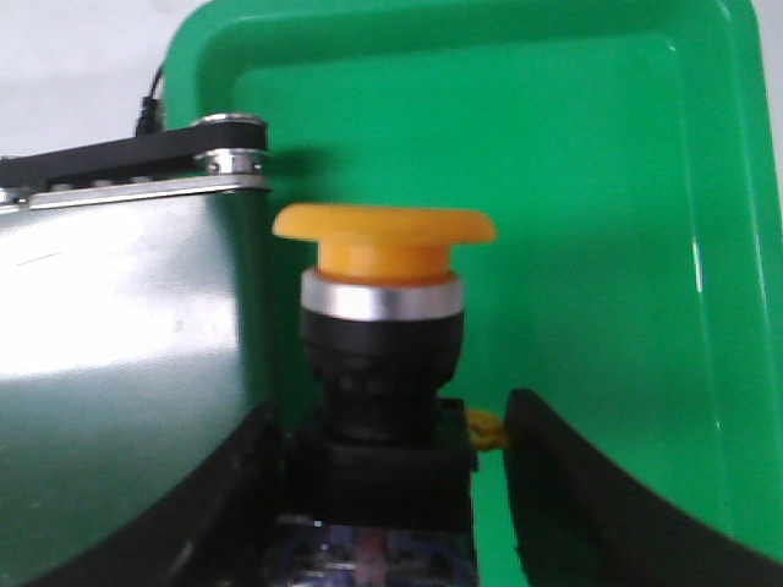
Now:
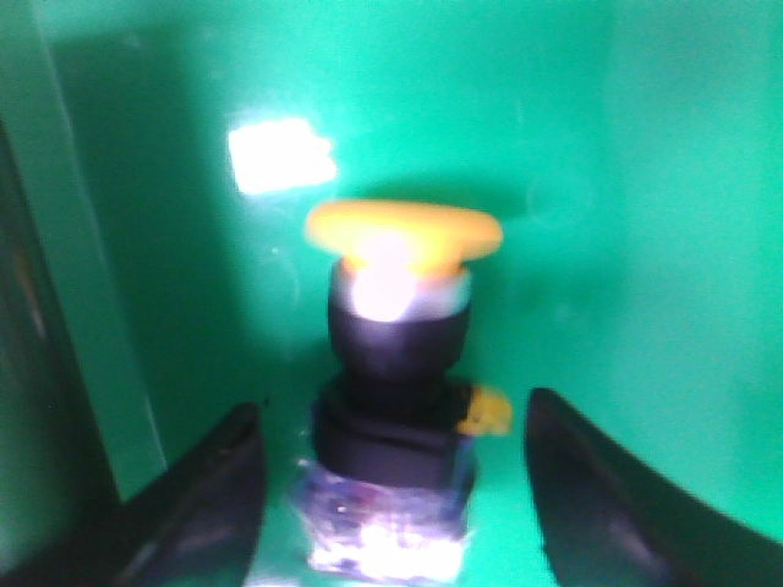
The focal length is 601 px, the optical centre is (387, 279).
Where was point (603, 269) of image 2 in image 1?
[500, 318]
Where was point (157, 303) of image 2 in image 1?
[283, 327]
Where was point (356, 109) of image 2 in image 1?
hidden
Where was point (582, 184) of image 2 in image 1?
[489, 277]
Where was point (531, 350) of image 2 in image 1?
[468, 358]
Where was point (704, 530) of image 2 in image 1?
on the gripper
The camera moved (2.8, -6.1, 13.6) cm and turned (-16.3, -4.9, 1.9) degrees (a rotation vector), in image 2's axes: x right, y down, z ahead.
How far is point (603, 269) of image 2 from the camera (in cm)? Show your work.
Match in image 1: (500, 318)
Lens distortion: small
Corrected for the turn = (500, 318) rotated by (16.3, 4.9, -1.9) degrees = (556, 139)
Shift in y = 139 - 269 = -130 px
Pixels from centre = 139 - 279 = -140 px
Depth = (focal length * move down - pixels from centre * move ahead) / shift = (601 * (-6.1) - (-140) * 13.6) / (-130) = (-3666.1 - (-1904)) / (-130) = -1762.1 / (-130) = 13.6 cm
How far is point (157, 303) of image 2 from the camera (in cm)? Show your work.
Match in image 1: (283, 327)
Lens distortion: small
Corrected for the turn = (283, 327) rotated by (16.3, 4.9, -1.9) degrees = (333, 157)
Shift in x = 333 - 157 = 176 px
Pixels from centre = 333 - 387 = -54 px
Depth = (focal length * move right - pixels from centre * move ahead) / shift = (601 * 2.8 - (-54) * 13.6) / 176 = (1682.8 - (-734.4)) / 176 = 2417.2 / 176 = 13.7 cm
